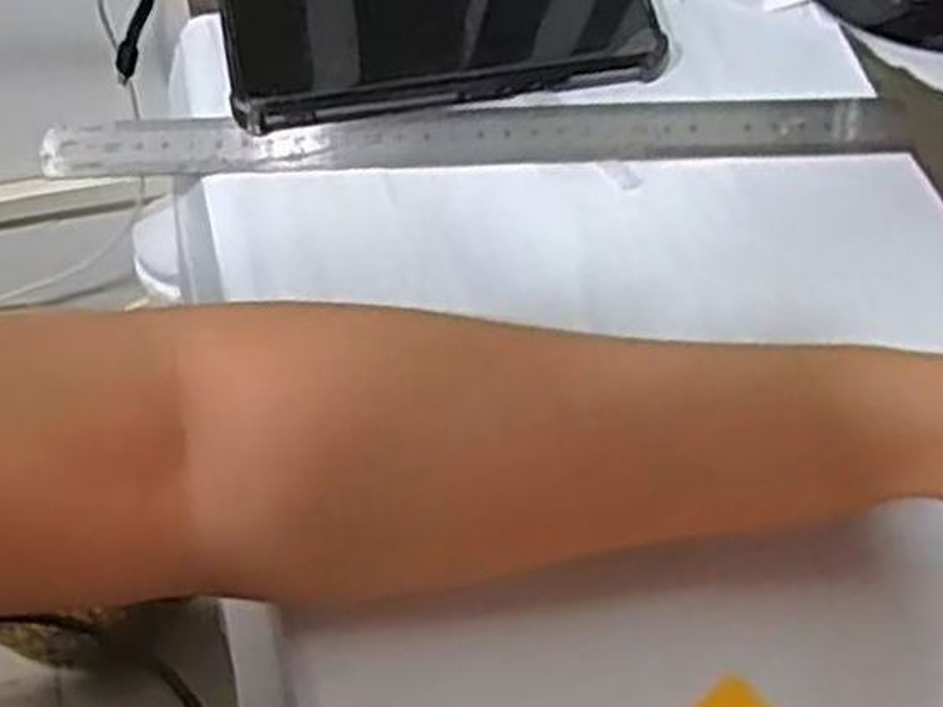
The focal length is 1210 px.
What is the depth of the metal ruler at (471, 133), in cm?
45.8
